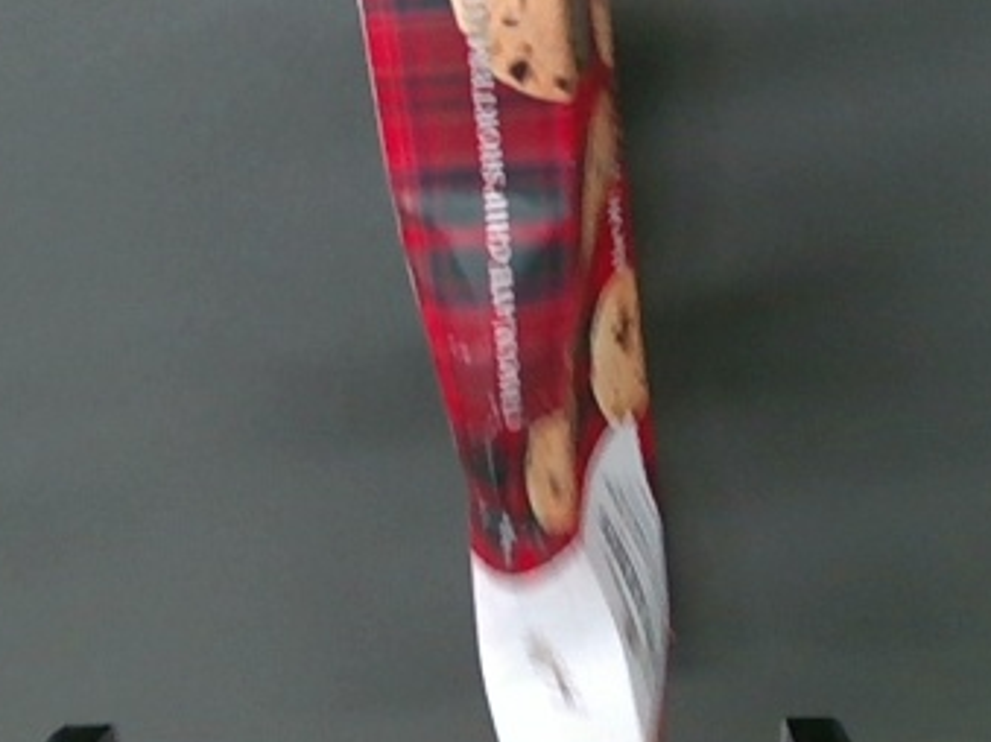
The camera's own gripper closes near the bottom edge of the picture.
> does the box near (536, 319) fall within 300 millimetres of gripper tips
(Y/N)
Y
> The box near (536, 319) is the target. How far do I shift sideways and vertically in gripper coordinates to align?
15 millimetres to the right; 46 millimetres up
